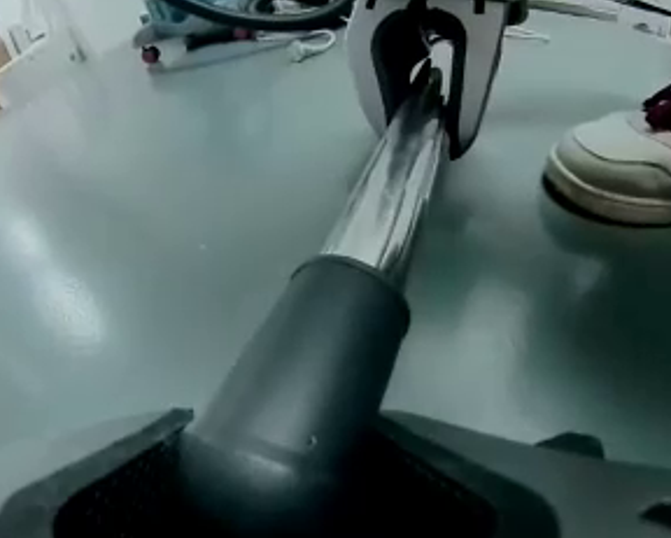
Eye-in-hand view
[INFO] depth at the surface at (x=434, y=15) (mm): 198
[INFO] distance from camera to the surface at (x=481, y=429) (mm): 167
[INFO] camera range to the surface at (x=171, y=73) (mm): 697
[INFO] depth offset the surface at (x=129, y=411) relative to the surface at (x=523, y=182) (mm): -102
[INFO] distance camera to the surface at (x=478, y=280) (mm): 227
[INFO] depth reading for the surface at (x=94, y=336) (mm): 221
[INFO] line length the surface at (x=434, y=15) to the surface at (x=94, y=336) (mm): 330
